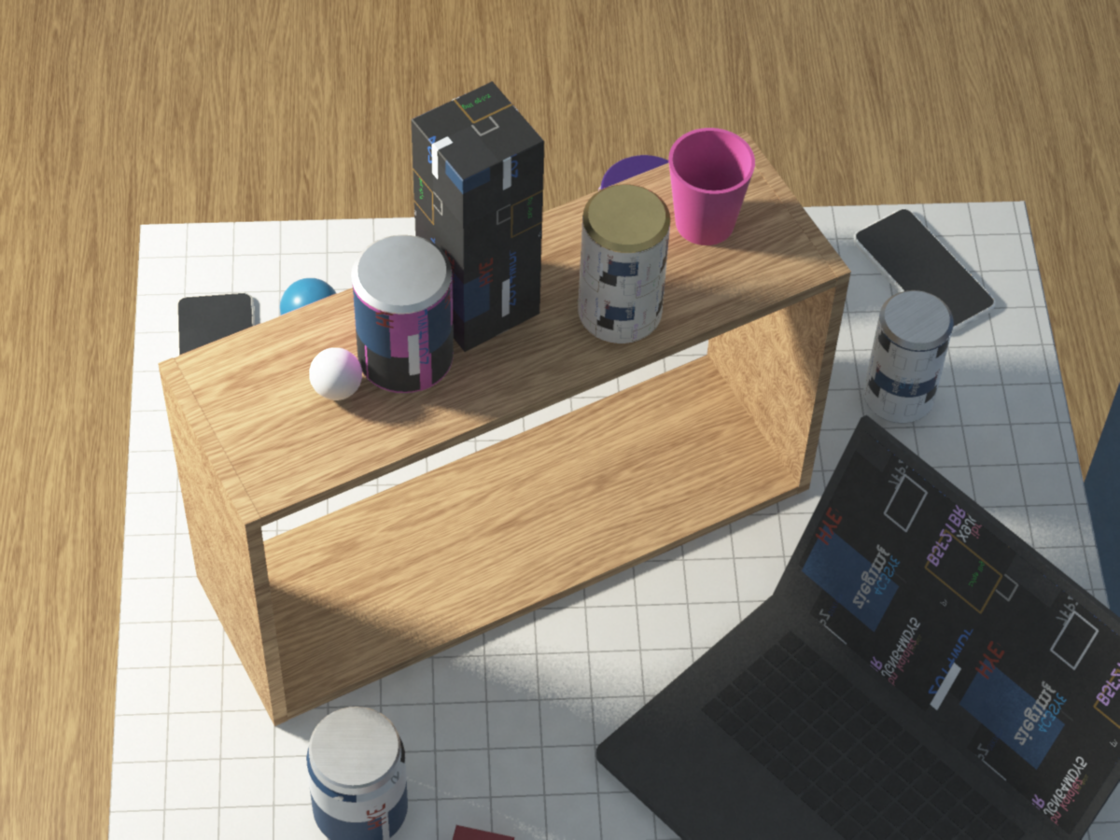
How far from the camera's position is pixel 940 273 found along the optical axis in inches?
94.38

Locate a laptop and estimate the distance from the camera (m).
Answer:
[891, 682], 2.125 m

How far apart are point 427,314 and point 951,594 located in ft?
1.70

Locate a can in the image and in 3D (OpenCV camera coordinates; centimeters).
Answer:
(403, 314), at (-11.5, -7.8, 183.5)

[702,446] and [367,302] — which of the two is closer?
[367,302]

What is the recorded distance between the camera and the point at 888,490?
2066mm

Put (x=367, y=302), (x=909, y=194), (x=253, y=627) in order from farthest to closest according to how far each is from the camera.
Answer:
(x=909, y=194), (x=253, y=627), (x=367, y=302)

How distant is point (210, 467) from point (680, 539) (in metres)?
0.50

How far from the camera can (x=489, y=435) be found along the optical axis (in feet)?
7.50

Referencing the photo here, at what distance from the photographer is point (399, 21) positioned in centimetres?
356.8

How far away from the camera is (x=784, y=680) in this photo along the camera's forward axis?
7.000 ft

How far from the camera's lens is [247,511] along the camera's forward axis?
1.86 meters

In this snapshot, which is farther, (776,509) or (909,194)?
(909,194)

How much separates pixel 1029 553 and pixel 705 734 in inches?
12.49

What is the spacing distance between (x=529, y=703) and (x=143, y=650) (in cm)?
33.6

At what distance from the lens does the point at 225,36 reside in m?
3.54

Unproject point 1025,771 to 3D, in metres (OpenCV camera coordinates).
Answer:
(0.383, 0.289, 2.059)

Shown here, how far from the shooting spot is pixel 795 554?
2154 mm

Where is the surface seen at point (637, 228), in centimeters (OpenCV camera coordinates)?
(5.7, -14.3, 186.5)
